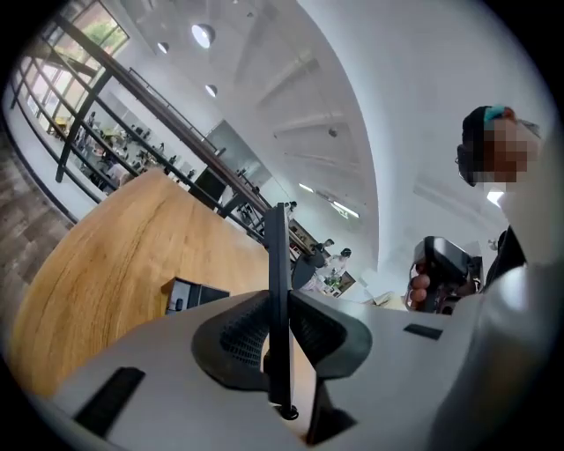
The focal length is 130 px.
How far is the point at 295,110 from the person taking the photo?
316.9 centimetres

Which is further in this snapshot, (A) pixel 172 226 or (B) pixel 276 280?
(A) pixel 172 226

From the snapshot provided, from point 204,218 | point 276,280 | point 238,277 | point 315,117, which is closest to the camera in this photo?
point 276,280

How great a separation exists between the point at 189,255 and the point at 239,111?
20.698ft

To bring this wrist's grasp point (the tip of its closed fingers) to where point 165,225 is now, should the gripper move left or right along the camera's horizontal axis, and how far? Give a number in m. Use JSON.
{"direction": "left", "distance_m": 0.293}

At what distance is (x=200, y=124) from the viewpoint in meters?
4.052

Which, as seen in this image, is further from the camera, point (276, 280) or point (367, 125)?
point (367, 125)

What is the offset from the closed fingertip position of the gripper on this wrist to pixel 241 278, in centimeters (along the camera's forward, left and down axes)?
(28.6, 13.3, 11.1)

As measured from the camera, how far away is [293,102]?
2.962m

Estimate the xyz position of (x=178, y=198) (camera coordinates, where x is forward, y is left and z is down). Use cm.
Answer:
(40.1, 36.3, -10.0)

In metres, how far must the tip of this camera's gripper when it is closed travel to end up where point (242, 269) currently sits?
0.377

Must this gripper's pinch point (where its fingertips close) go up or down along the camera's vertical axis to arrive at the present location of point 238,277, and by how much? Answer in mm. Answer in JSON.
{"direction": "down", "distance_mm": 105}

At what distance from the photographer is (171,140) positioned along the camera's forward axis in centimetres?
370.4

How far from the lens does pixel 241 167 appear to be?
18.703ft

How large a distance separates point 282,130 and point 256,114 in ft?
4.854

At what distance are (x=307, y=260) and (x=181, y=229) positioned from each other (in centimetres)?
117.9

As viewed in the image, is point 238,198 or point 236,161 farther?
point 236,161

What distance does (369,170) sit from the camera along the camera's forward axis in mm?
1330

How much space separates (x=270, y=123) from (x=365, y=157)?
5.067 metres

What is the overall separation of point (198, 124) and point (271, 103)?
2985 millimetres

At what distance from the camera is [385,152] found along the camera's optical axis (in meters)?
1.199

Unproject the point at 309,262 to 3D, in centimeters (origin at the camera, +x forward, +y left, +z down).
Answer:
(132.6, -29.8, 37.2)

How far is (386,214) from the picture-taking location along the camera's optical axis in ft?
6.344

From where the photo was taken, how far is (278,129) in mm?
4551

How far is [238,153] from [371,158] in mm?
5637

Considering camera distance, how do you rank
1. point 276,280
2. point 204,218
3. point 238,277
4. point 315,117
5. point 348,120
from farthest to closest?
point 315,117
point 348,120
point 204,218
point 238,277
point 276,280

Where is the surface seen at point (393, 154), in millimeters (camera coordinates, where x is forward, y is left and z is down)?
(1293, -1456, -935)
